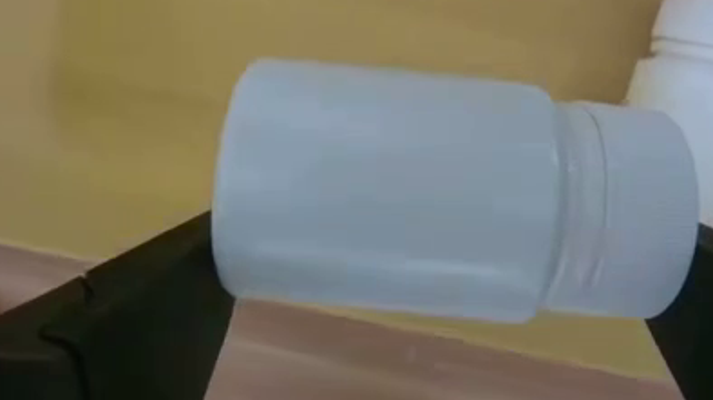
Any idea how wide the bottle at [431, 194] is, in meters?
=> 0.036 m
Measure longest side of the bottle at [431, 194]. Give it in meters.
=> 0.069 m
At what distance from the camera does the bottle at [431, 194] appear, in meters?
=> 0.082 m
